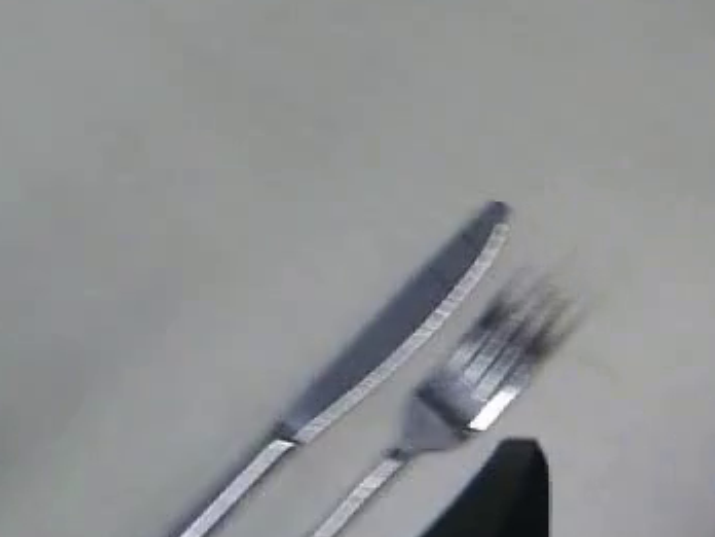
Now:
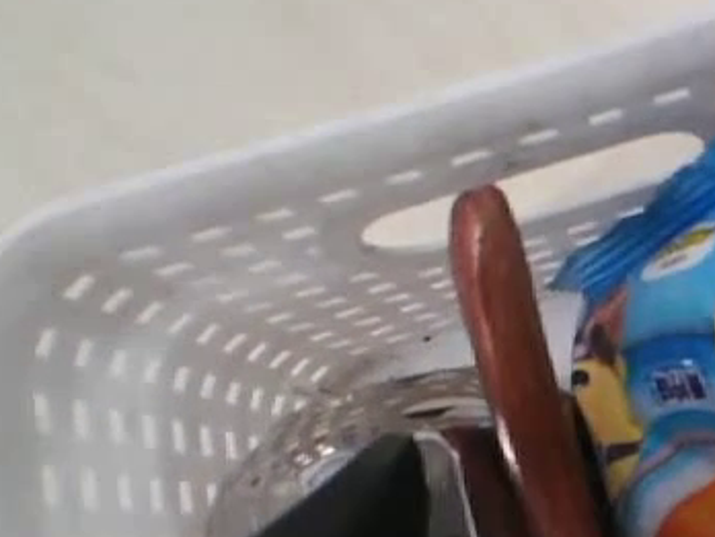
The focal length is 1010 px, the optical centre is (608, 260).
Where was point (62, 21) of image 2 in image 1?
[604, 39]
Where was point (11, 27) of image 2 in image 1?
[569, 45]
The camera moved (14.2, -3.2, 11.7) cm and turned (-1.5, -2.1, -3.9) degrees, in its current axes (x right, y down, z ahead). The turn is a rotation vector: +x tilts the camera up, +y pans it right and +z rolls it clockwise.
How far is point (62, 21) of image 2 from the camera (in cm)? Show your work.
In image 1: (604, 39)
Lens distortion: small
With the camera's turn undone = (604, 39) rotated by (1.5, 2.1, 3.9) degrees = (657, 12)
Shift in x = 657 − 62 = 595 px
Pixels from centre = 657 − 608 = 49 px
Depth = (focal length × move right − pixels from centre × move ahead) / shift = (1010 × 14.2 − 49 × 11.7) / 595 = (14342 − 573.3) / 595 = 13768.7 / 595 = 23.1 cm
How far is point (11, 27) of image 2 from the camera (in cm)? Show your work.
In image 1: (569, 45)
Lens distortion: too large to triangulate
Depth by eye ≈ 23.6 cm
